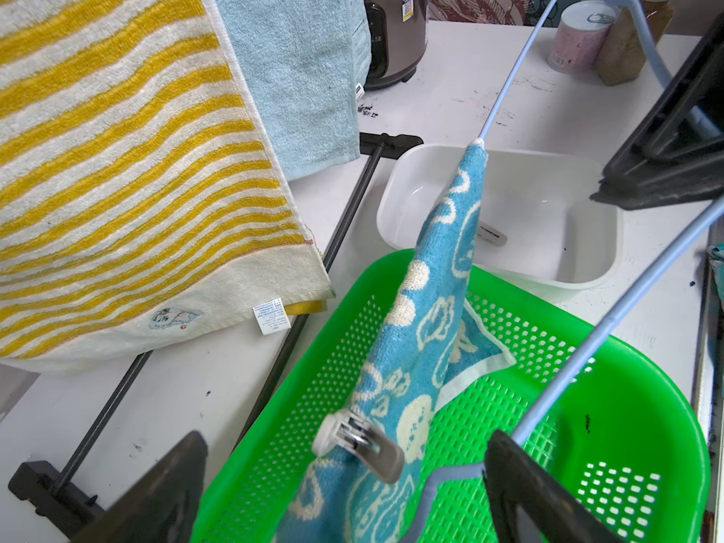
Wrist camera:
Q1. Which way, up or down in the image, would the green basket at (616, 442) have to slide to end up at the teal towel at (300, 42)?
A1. Up.

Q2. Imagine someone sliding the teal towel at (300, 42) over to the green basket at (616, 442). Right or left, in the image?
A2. Right.

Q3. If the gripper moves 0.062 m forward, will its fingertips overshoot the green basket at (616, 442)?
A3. No.

